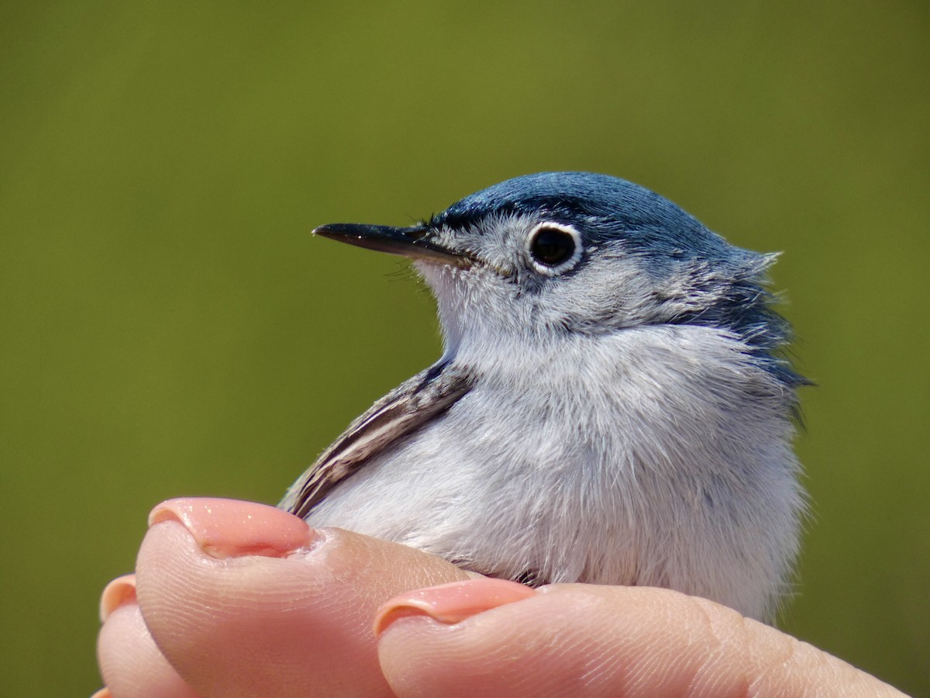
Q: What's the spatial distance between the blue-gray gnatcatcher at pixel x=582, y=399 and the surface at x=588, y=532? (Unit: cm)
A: 0.9 cm
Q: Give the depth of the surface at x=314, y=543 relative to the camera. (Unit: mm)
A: 76 mm
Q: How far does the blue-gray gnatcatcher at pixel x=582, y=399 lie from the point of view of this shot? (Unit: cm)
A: 8.0 cm
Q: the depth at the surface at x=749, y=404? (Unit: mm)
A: 84 mm
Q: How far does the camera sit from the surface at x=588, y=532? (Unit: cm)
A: 7.8 cm
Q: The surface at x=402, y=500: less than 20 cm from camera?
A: Yep
